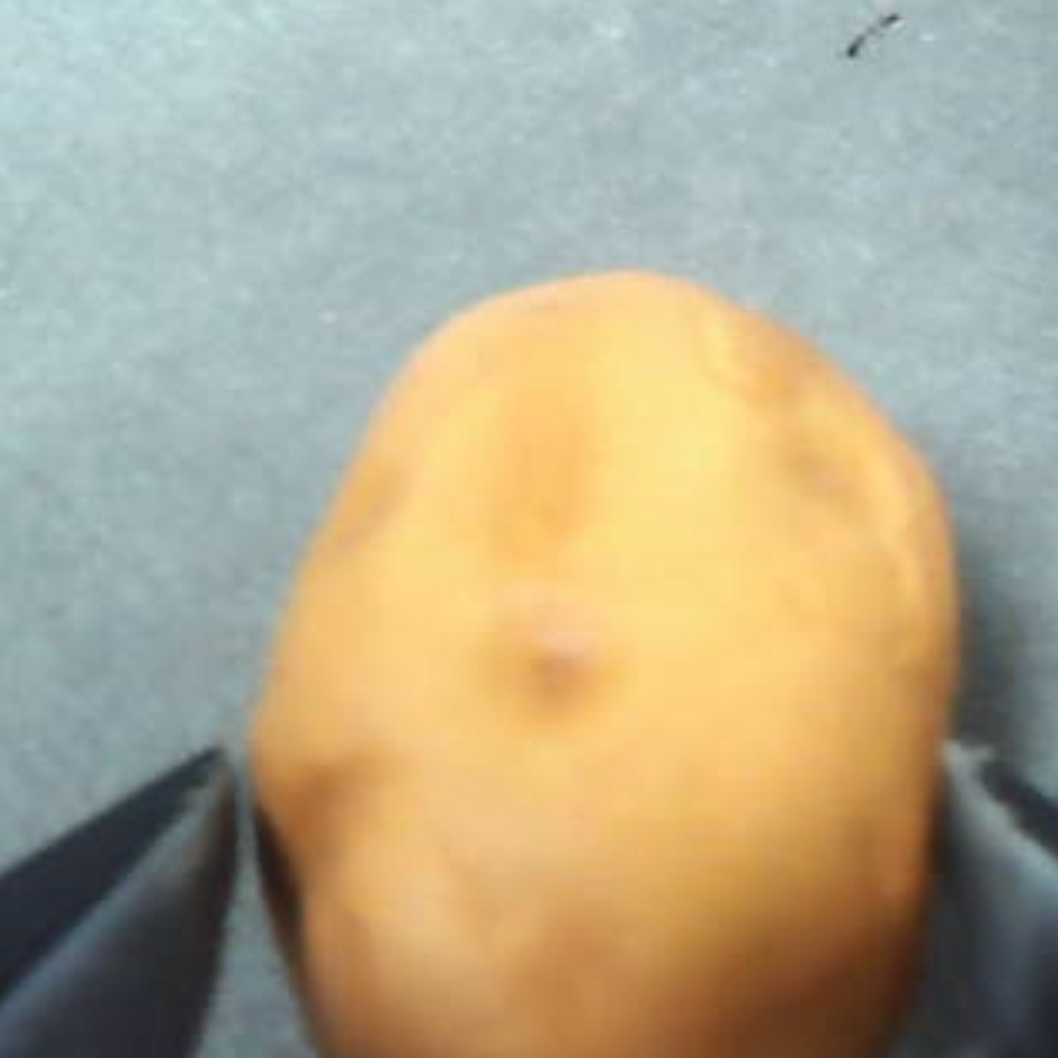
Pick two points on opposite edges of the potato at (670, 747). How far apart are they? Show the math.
True span: about 5.6 cm
Edges: (262, 696), (935, 780)
Span in pixels = sqrt((935 - 262)^2 + (780 - 696)^2) = 678 px
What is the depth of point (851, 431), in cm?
13.6
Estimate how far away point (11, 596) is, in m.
0.183
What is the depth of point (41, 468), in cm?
19.5
